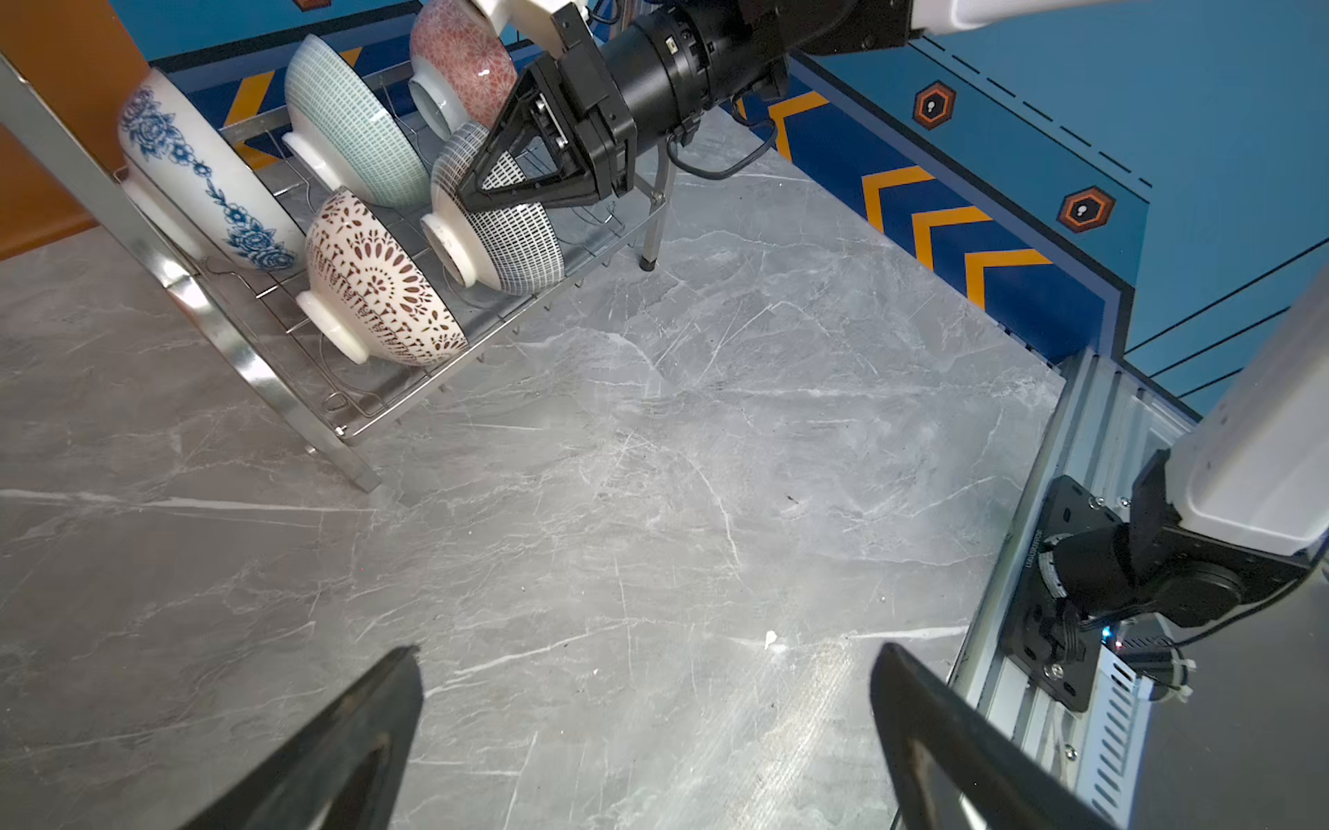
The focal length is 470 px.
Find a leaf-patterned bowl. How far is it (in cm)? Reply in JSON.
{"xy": [371, 301], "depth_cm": 25.9}
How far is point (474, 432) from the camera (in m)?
0.361
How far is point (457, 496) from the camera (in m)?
0.337
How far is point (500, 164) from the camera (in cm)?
28.1
